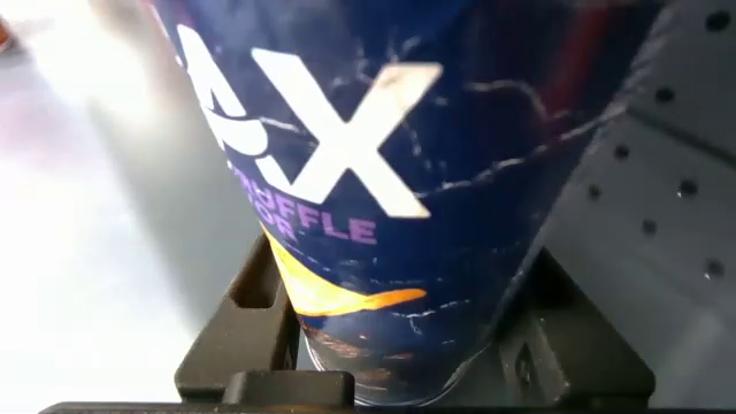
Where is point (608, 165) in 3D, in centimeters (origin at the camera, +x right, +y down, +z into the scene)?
(10.3, -1.7, 16.3)

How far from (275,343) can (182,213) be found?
6.37 inches

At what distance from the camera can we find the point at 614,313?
17.7cm

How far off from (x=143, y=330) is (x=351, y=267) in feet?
0.509

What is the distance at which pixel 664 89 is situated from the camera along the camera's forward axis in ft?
0.441

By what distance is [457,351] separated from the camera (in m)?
0.086

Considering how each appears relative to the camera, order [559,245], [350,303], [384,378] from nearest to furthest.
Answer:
1. [350,303]
2. [384,378]
3. [559,245]

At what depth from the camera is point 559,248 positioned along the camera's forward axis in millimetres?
198

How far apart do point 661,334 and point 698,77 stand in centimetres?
11.3

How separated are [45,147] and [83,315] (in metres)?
0.139

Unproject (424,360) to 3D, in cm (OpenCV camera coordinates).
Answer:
(1.3, 3.5, 8.5)

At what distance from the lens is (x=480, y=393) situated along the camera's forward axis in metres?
0.155

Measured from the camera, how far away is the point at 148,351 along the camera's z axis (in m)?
0.166

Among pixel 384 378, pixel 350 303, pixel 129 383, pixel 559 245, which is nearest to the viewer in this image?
pixel 350 303

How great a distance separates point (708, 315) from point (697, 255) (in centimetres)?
2.8

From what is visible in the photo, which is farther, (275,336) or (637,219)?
(637,219)

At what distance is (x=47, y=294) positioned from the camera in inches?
7.15

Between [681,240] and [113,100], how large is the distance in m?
0.351

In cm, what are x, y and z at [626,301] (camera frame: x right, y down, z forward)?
(12.1, 4.6, 17.8)

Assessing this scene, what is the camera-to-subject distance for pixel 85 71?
12.10 inches

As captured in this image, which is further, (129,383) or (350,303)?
(129,383)

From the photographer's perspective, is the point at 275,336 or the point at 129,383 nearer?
the point at 275,336

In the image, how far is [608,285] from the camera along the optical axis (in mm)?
182
